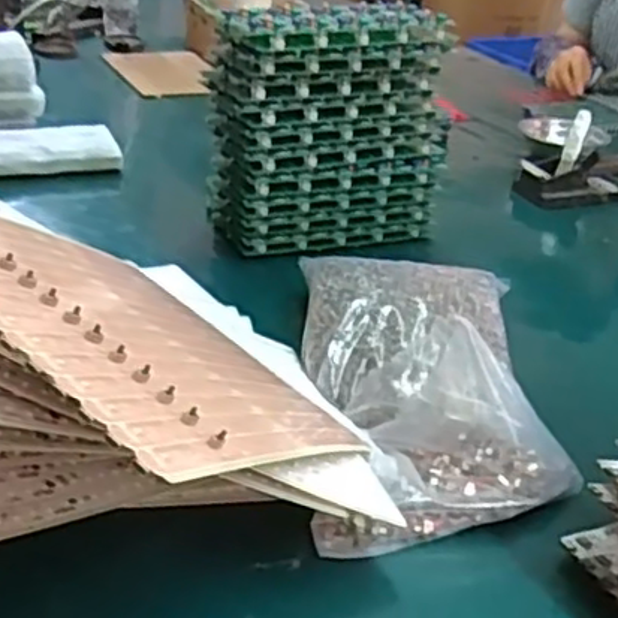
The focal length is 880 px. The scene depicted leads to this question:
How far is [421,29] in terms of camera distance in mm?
906

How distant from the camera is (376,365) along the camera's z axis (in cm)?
67.6

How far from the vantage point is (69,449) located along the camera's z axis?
0.475 m

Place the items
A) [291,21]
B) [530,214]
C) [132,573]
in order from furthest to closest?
[530,214], [291,21], [132,573]

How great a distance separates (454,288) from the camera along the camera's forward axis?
75.3 cm

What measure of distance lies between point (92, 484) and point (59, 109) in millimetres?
1211

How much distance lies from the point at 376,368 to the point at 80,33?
125.4 cm

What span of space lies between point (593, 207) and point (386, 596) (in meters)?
0.879

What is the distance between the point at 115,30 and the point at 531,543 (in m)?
1.429

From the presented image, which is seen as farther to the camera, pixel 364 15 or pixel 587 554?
pixel 364 15

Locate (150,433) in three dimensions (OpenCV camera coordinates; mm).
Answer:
(-70, 55, 389)

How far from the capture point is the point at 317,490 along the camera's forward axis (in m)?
0.508

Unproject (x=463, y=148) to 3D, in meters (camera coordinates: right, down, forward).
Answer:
(0.252, -0.260, 1.442)

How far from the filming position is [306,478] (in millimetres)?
505

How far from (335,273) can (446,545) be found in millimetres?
289

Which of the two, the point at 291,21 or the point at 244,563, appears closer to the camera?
the point at 244,563

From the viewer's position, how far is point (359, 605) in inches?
20.43

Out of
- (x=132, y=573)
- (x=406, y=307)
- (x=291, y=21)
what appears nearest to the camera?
(x=132, y=573)

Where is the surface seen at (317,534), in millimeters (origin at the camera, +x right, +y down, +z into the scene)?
(6, 144, 553)

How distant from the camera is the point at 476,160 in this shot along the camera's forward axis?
137.9cm

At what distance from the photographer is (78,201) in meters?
1.040

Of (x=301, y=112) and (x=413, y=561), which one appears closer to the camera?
(x=413, y=561)

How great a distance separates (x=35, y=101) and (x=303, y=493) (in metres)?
0.898
